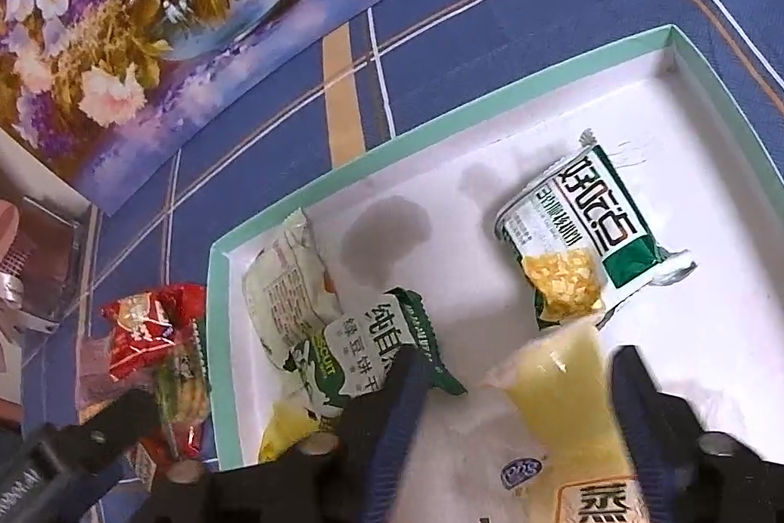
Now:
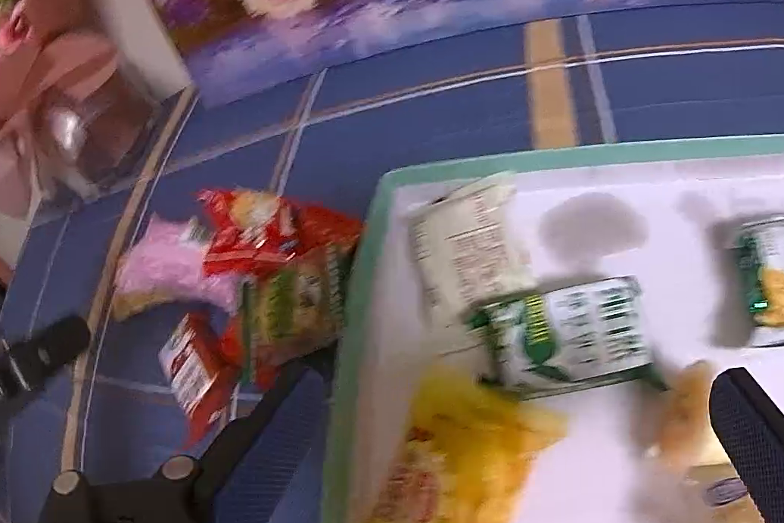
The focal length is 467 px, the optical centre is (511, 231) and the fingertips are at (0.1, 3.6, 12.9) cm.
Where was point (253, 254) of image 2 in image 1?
[145, 349]
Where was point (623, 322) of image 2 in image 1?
[390, 339]
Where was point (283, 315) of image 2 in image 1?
[173, 396]
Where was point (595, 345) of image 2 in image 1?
[373, 367]
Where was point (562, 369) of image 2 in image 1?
[352, 397]
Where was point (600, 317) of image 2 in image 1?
[371, 339]
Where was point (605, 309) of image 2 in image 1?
[374, 330]
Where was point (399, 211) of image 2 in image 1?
[235, 274]
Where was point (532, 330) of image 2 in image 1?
[323, 363]
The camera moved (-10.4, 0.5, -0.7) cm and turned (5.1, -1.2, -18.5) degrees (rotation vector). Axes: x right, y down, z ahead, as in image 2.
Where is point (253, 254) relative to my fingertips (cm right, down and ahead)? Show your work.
Match in image 1: (145, 349)
Lens distortion: too large to triangulate
Estimated depth ≈ 23.6 cm
Right of the camera ≈ -14.7 cm
Down from the camera ≈ 1.3 cm
From the fingertips = (right, down, depth) - fingertips = (-14.7, 1.3, 23.6) - (0.1, 3.6, 12.9) = (-14.8, -2.3, 10.7) cm
Is that point where the fingertips would close? no
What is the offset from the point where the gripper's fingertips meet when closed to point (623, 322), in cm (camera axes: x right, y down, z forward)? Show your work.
Match in image 1: (390, 339)
Lens distortion: small
With the camera's turn undone = (390, 339) rotated by (-5.1, 1.2, 18.5) degrees = (363, 339)
Shift in x = 363 - 623 = -260 px
Pixels from centre = 363 - 511 = -148 px
Depth = (focal length × move right - pixels from centre × move ahead) / shift = (467 × (-10.4) - (-148) × (-0.7)) / (-260) = (-4856.8 - 103.6) / (-260) = -4960.4 / (-260) = 19.1 cm
Right of the camera = (x - centre x) × depth / focal length = (623 - 511) × 19.1 / 467 = 4.6 cm
Down from the camera = (y - centre y) × depth / focal length = (322 - 231) × 19.1 / 467 = 3.7 cm
From the fingertips = (right, down, depth) - fingertips = (4.6, 3.7, 19.1) - (0.1, 3.6, 12.9) = (4.5, 0.1, 6.2) cm
Is that point where the fingertips would close? no
